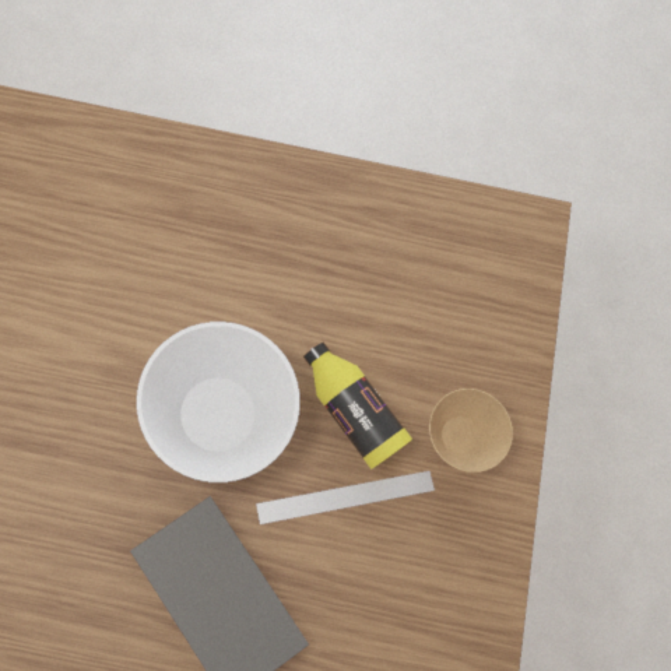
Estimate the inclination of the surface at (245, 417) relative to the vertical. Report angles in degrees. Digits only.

90

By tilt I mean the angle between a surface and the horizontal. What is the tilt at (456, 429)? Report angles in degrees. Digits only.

0

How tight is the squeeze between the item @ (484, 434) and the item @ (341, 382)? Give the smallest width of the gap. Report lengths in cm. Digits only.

2.1

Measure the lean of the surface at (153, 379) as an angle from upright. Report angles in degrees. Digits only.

23

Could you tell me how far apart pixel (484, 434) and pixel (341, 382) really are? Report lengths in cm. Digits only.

18.6

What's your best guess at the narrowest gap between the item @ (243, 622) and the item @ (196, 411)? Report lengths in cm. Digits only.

3.5

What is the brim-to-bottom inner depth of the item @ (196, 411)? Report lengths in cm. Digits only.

8.8

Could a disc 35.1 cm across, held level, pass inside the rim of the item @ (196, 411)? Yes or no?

No

